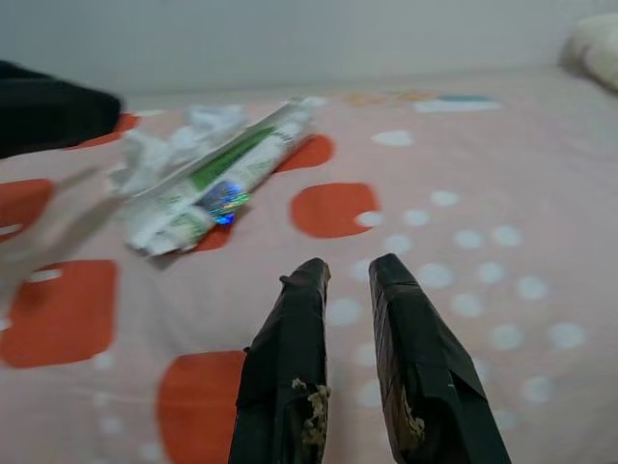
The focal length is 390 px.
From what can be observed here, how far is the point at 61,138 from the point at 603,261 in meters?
0.262

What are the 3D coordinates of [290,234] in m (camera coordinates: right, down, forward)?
(-0.011, 0.006, 0.213)

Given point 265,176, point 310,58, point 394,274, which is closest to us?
point 394,274

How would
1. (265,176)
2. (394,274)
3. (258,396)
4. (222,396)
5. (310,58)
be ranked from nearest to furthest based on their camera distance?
(258,396), (394,274), (222,396), (265,176), (310,58)

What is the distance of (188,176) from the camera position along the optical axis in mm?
232

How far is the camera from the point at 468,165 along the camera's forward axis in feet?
0.812

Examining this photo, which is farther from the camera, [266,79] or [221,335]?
[266,79]

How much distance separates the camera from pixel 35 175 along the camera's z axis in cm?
27.5

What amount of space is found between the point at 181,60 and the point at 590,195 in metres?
0.842

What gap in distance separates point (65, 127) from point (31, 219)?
9.8cm

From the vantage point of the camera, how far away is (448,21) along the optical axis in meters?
0.813

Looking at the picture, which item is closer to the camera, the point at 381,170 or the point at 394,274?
the point at 394,274

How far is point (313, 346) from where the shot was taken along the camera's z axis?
6.9 centimetres

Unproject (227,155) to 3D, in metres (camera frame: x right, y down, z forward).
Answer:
(-0.051, -0.043, 0.241)

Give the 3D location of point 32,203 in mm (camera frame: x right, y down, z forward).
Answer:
(-178, -13, 248)

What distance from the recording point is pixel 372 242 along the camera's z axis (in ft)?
0.678

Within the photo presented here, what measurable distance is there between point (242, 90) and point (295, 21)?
0.604 feet

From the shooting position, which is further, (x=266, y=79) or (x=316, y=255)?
(x=266, y=79)

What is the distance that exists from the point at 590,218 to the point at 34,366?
293 millimetres

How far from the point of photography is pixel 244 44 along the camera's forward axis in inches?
32.77

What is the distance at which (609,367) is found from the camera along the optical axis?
0.176 metres

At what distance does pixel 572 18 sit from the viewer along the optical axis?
80.9cm
